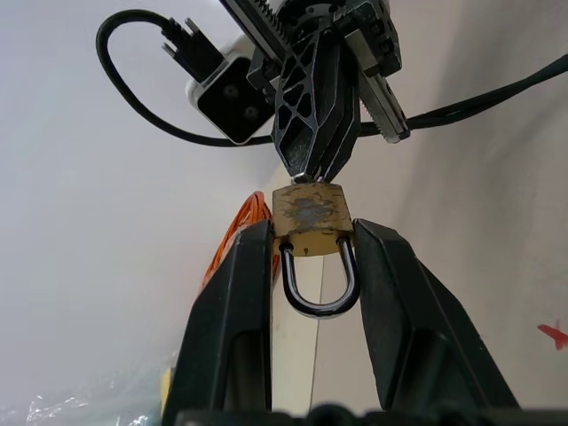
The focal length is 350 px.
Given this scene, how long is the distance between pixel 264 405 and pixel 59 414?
54.8cm

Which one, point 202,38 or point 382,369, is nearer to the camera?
point 382,369

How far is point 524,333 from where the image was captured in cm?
15.8

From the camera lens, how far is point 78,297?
2.043 feet

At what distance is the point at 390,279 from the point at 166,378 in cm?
52.7

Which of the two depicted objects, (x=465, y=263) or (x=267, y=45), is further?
(x=465, y=263)

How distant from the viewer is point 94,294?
2.087 feet

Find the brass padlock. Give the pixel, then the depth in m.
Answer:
(309, 216), 0.108 m

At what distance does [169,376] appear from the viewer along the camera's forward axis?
1.665 feet

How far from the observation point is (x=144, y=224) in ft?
2.438

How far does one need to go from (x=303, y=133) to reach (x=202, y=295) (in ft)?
0.233

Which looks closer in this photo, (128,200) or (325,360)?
(325,360)

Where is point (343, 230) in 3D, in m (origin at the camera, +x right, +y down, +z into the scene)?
(0.018, 0.005, 0.106)

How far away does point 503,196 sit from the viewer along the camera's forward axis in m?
0.200

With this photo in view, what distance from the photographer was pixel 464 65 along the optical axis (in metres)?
0.298

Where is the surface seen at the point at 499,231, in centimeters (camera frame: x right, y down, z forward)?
(12.0, 1.0, 19.4)

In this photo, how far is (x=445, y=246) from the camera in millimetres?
228
